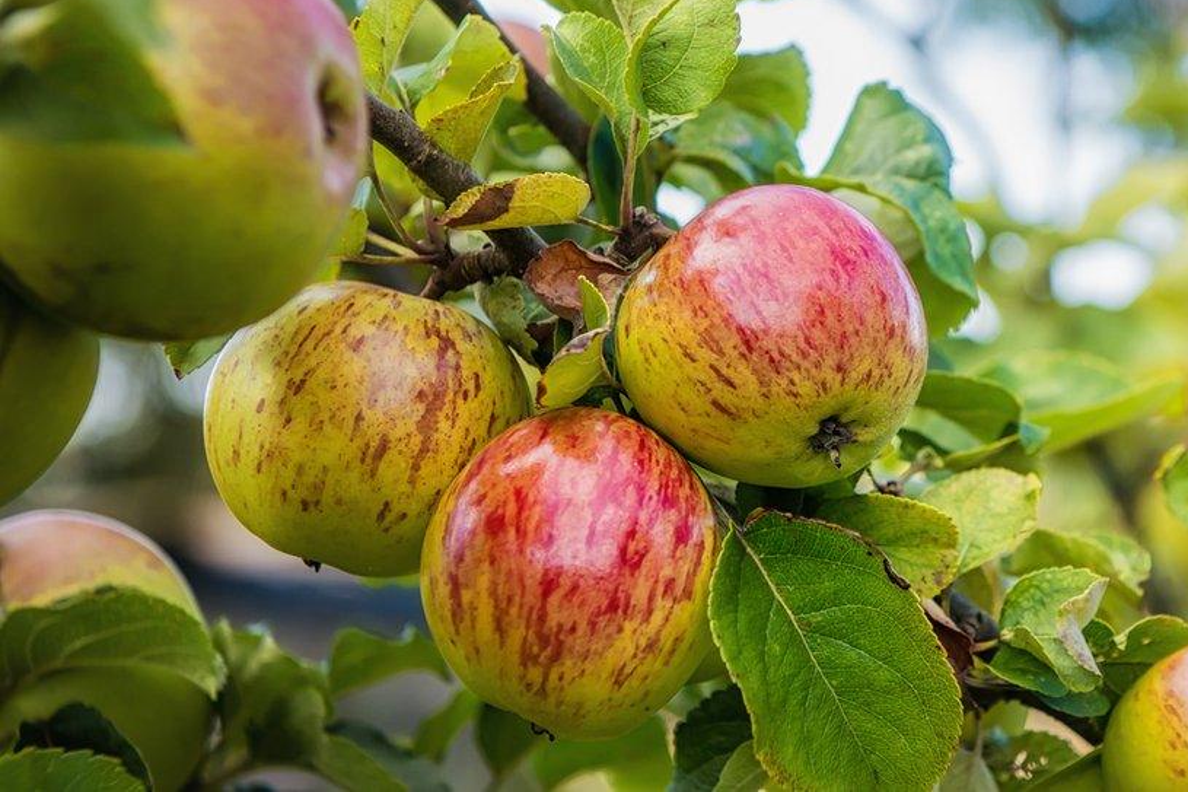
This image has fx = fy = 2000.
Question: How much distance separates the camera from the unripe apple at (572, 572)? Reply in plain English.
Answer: Looks like 41.7 cm.

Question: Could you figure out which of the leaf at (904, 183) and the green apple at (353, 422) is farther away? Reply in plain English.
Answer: That's the leaf.

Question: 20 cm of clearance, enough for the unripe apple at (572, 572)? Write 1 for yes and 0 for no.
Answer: 1

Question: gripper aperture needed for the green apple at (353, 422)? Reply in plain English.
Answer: 7.0 cm, roughly.

